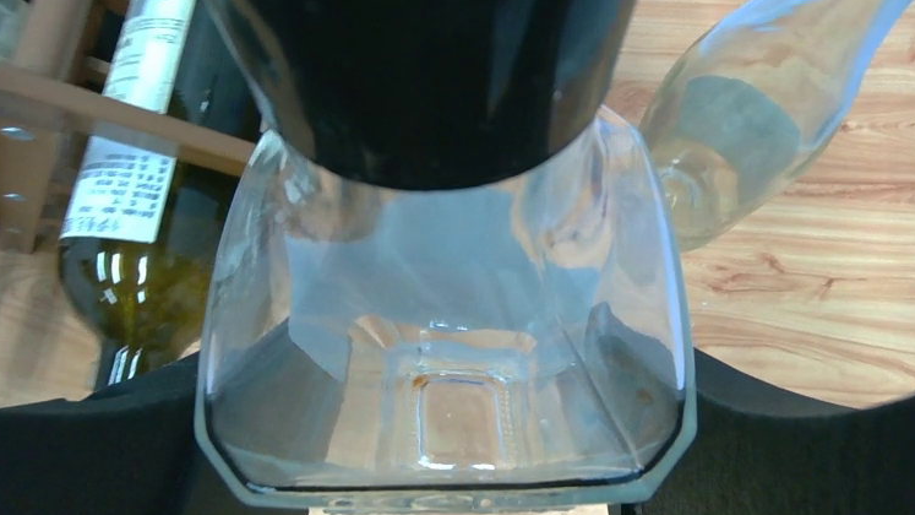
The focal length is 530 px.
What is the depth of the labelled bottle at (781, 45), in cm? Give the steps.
Physical size: about 5.9 cm
Endpoints: (747, 3), (842, 118)
Size in the image = sqrt((842 - 747)^2 + (118 - 3)^2) = 149 px
Depth = focal length * physical size / size in the image = 530 * 5.9 / 149 = 21.0 cm
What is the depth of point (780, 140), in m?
0.23
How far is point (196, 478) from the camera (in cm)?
6.9
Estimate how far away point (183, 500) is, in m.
0.07
